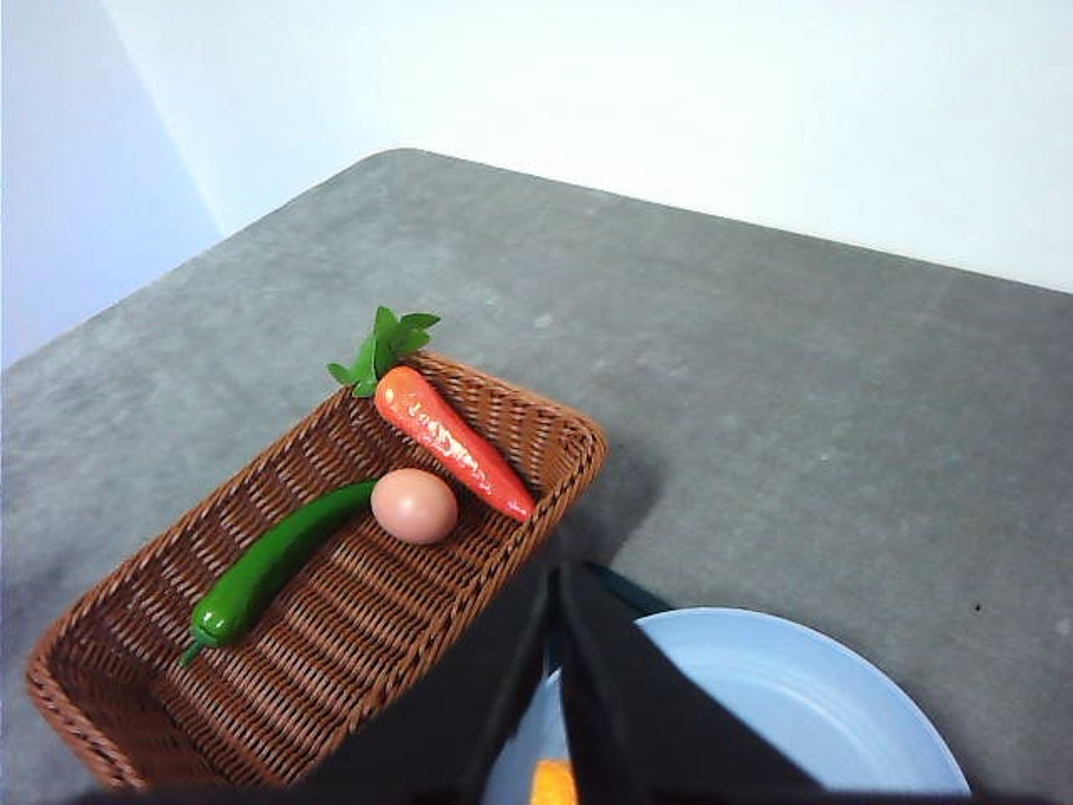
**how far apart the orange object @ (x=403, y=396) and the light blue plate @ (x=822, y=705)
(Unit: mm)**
291 mm

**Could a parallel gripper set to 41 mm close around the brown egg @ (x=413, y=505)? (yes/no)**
no

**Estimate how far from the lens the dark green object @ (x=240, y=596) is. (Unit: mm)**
422 mm

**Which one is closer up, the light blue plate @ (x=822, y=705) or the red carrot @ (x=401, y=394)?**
the light blue plate

